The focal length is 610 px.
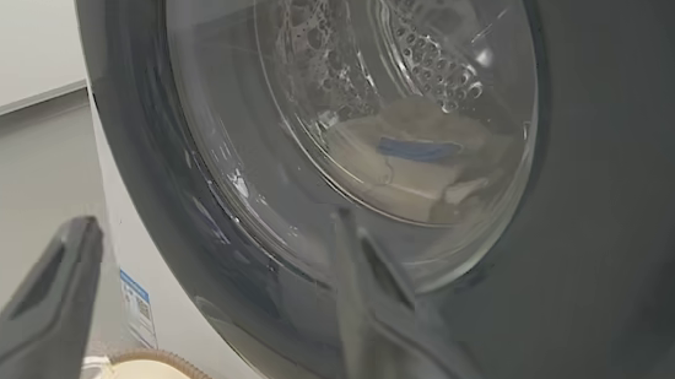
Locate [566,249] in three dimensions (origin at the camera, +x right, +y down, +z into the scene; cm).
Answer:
(9.9, 2.6, 29.3)

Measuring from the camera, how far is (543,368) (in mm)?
312

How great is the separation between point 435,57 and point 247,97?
171 mm

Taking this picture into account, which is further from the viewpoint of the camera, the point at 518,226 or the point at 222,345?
the point at 222,345

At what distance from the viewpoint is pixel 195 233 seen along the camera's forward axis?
0.465 m

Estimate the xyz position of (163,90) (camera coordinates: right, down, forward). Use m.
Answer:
(-0.138, -0.079, 0.463)

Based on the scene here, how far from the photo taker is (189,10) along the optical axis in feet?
1.432

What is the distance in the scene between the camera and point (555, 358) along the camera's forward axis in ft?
1.006

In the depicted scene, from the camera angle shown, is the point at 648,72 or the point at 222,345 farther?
the point at 222,345

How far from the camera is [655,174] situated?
256mm

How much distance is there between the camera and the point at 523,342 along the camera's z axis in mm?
318

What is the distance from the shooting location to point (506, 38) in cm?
29.6

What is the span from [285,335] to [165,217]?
133mm

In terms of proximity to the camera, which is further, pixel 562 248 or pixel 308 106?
pixel 308 106

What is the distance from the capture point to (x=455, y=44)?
0.326m

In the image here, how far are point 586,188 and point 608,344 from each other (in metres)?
0.069

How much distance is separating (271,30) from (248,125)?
0.083 metres

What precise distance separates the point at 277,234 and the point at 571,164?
0.249 m

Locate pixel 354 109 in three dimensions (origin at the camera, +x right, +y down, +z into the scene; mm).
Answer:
(9, -52, 399)

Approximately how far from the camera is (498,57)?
306mm

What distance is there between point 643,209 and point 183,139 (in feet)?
1.061
